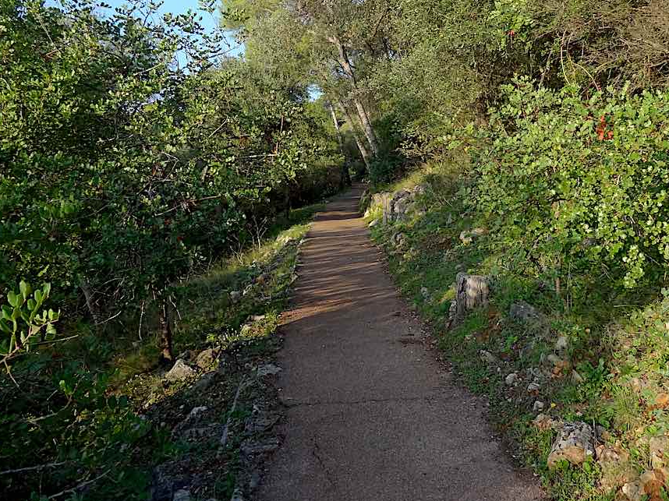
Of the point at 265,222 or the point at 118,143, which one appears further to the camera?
the point at 265,222

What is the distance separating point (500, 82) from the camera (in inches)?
461

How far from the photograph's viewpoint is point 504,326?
622 centimetres

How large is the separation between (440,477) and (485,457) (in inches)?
18.8

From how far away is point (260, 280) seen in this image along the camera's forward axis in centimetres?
1223

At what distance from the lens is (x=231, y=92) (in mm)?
8387

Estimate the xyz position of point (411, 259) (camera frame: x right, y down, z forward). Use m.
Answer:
(1.77, 0.17, 10.94)

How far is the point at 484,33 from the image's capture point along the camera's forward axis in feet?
33.0

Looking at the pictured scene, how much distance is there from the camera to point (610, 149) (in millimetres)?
4623

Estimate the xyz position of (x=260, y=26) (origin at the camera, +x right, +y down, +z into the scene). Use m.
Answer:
(-2.84, -8.73, 18.69)

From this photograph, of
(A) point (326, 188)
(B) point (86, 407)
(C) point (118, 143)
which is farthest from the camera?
(A) point (326, 188)

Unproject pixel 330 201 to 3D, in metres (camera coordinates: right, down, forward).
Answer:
(-0.13, -3.43, 33.19)

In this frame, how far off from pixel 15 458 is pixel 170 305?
575 cm

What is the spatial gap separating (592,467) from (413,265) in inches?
268

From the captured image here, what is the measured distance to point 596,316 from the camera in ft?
17.2

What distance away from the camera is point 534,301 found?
20.1 feet

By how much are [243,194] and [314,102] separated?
27976 millimetres

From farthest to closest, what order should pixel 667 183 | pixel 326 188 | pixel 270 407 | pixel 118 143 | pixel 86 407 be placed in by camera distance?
pixel 326 188 → pixel 118 143 → pixel 270 407 → pixel 667 183 → pixel 86 407

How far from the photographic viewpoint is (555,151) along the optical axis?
16.1 ft

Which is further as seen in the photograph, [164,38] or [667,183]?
[164,38]

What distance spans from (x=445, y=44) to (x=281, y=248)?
844 cm

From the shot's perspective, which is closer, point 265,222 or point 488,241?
point 488,241

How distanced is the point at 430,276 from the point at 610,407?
520cm
